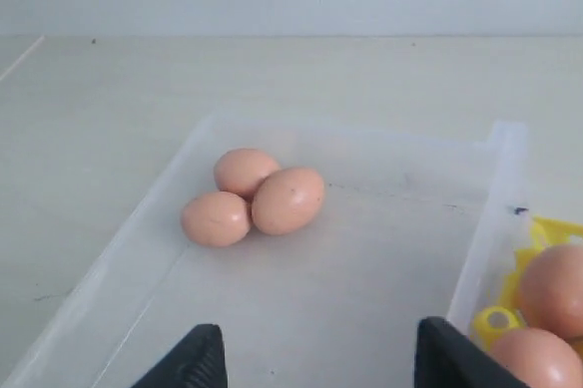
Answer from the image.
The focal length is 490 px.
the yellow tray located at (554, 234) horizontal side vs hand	Right
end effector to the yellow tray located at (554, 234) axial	15.1 centimetres
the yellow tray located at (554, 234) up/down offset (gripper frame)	Down: 3.0 centimetres
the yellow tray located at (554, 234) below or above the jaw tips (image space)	Above
